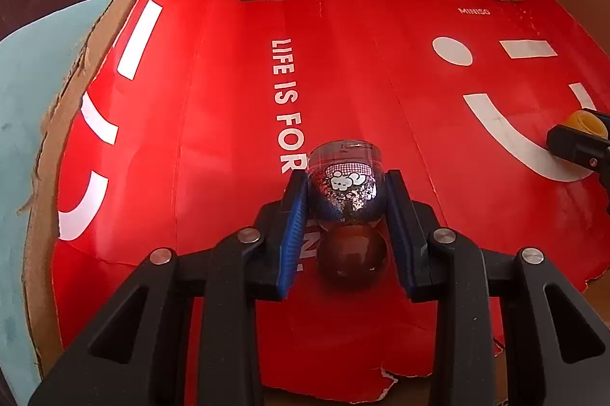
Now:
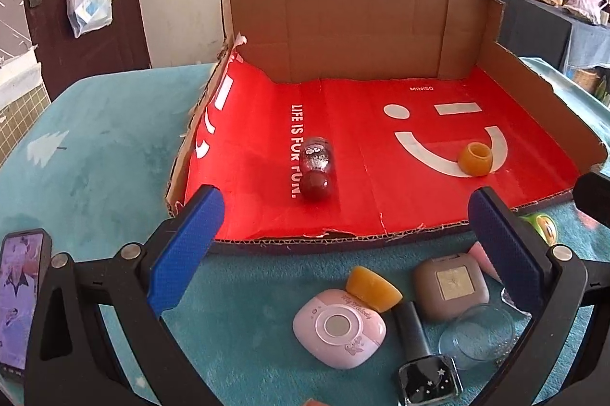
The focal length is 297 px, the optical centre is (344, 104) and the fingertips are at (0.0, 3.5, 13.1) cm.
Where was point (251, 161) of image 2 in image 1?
[199, 187]
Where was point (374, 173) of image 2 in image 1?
[445, 188]
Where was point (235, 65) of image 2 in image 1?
out of view
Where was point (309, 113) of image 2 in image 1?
[305, 56]
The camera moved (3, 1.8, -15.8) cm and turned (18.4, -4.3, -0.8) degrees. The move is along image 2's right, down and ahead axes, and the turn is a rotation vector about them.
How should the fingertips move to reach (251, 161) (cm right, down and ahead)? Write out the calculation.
Same point in image 1: (199, 187)
Lens distortion: significant, but it mostly cancels in the depth
Without the rotation = (199, 187) rotated by (-18.4, 4.3, 0.8) degrees = (204, 296)
Disparity in y = 296 - 161 = 135 px
Pixels from centre = 296 - 104 = 192 px
Depth = (focal length · move down - pixels from centre · move ahead) / disparity = (297 · 1.8 - 192 · (-15.8)) / 135 = (534.6 - (-3033.6)) / 135 = 3568.2 / 135 = 26.4 cm
Right of the camera ≈ -8.7 cm
Down from the camera ≈ 5.3 cm
From the fingertips = (right, down, depth) - fingertips = (-8.7, 5.3, 26.4) - (0.0, 3.5, 13.1) = (-8.7, 1.8, 13.3) cm
Would closing now pinch that exact spot? no
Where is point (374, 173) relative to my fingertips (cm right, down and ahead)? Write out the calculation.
Same point in image 1: (445, 188)
Lens distortion: small
Without the rotation = (445, 188) rotated by (-18.4, 4.3, 0.8) degrees = (488, 313)
Disparity in y = 313 - 173 = 140 px
Pixels from centre = 313 - 104 = 209 px
Depth = (focal length · move down - pixels from centre · move ahead) / disparity = (297 · 1.8 - 209 · (-15.8)) / 140 = (534.6 - (-3302.2)) / 140 = 3836.8 / 140 = 27.4 cm
Right of the camera ≈ 2.8 cm
Down from the camera ≈ 6.6 cm
From the fingertips = (right, down, depth) - fingertips = (2.8, 6.6, 27.4) - (0.0, 3.5, 13.1) = (2.8, 3.1, 14.3) cm
Would closing now pinch that exact spot? no
